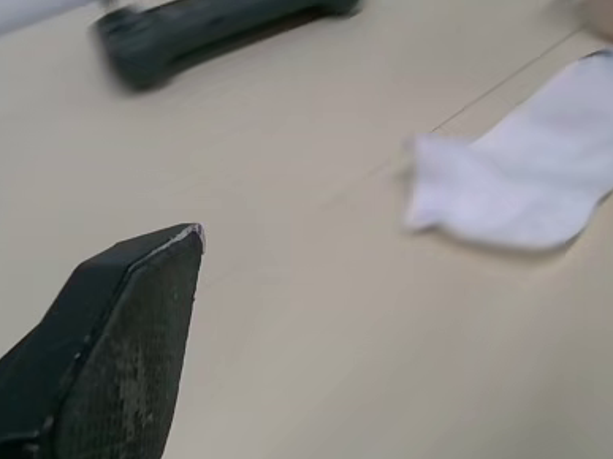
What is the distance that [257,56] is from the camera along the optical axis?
19.15 inches

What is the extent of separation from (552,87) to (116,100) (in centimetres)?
30.8

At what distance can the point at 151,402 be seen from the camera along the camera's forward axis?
0.079 m

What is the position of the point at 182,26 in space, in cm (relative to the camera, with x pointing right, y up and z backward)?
(-9.0, 14.9, -45.4)

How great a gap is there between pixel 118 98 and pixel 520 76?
0.289 metres

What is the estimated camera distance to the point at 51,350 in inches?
2.60

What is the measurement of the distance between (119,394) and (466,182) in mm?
270

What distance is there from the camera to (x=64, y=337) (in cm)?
6.7

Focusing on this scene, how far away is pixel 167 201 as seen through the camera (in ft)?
1.178

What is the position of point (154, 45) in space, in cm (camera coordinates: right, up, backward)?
(-10.7, 13.1, -44.3)

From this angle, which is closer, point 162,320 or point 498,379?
point 162,320

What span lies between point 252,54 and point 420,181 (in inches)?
8.96

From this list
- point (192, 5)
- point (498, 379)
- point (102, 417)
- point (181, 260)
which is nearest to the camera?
point (102, 417)

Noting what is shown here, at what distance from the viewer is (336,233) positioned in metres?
0.312

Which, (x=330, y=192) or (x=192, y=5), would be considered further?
(x=192, y=5)

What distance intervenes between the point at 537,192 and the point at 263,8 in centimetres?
27.2

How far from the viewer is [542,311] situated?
25.3cm

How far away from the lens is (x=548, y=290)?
260 mm

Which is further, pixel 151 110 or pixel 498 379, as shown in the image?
pixel 151 110

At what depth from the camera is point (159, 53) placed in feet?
1.454

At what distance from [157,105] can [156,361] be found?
1.291 feet

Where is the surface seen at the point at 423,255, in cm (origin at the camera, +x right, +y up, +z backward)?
(5.5, -1.2, -29.0)

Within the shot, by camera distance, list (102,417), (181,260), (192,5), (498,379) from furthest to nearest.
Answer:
(192,5), (498,379), (181,260), (102,417)
